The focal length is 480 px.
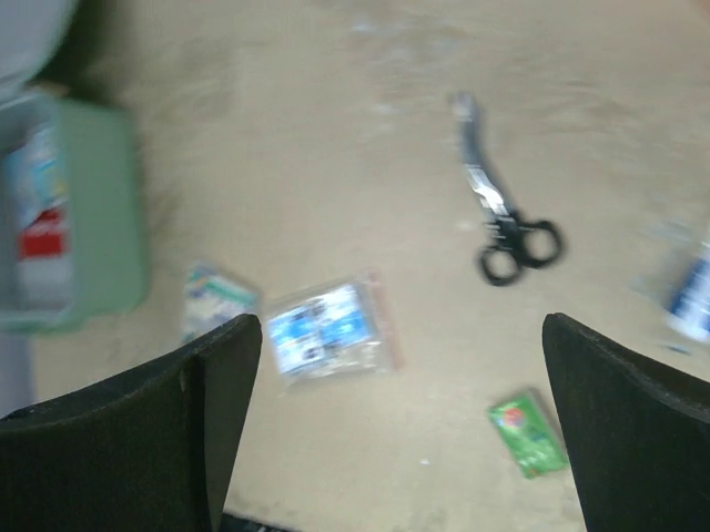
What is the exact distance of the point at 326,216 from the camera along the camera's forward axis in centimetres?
43.0

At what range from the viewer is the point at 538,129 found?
332mm

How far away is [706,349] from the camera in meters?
0.286

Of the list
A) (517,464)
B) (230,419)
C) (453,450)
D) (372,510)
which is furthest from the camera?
(372,510)

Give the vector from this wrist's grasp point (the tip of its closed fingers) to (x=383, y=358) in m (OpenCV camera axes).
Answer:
(0.010, 0.061, 0.261)

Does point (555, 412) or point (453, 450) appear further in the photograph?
point (453, 450)

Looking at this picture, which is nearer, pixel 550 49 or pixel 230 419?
pixel 230 419

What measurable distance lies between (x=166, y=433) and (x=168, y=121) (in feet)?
1.611

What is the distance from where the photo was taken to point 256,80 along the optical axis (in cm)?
45.9

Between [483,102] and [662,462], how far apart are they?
319mm

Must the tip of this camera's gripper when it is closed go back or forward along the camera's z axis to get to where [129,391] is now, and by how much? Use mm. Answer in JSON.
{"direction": "back", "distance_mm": 58}

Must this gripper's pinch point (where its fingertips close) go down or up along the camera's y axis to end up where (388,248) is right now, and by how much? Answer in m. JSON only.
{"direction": "up", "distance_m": 0.032}

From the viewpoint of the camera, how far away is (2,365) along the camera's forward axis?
0.697m

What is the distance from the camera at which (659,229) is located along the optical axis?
29.6 cm

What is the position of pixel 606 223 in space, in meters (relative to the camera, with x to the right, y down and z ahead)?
(0.172, -0.029, 0.313)

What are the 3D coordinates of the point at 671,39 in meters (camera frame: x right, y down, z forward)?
(0.201, -0.144, 0.285)

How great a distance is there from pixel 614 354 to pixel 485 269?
0.852 feet

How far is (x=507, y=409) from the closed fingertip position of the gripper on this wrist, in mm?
232

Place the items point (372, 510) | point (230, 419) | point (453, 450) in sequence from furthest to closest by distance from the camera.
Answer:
point (372, 510)
point (453, 450)
point (230, 419)

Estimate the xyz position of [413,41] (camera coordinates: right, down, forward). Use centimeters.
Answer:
(4.6, -17.6, 37.7)

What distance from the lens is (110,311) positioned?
53.9 centimetres

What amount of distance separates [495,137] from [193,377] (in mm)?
302

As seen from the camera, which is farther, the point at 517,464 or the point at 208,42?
the point at 208,42

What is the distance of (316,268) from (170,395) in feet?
1.128

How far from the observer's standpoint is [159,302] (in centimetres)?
55.1

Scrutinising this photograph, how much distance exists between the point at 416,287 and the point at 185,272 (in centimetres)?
26.4

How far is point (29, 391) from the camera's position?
719mm
